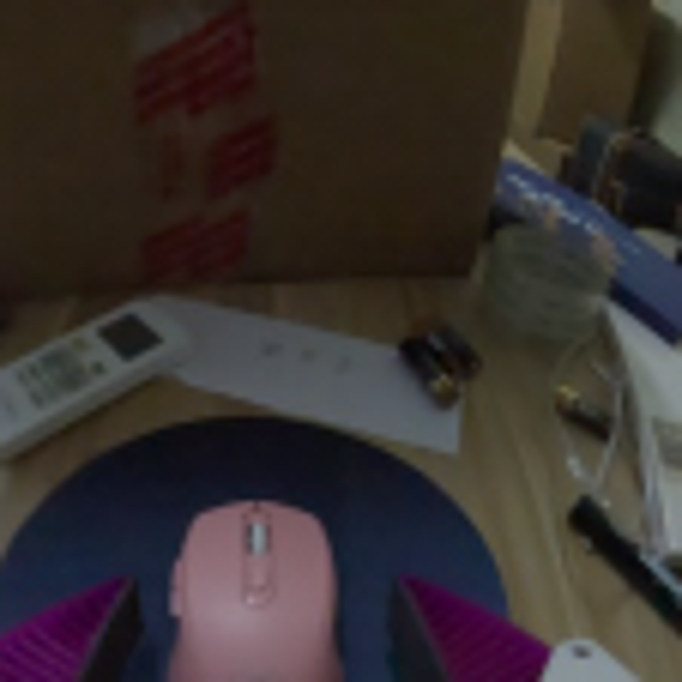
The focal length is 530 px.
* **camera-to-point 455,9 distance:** 279 millimetres
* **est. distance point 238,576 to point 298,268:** 247 millimetres
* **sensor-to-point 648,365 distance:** 348 millimetres
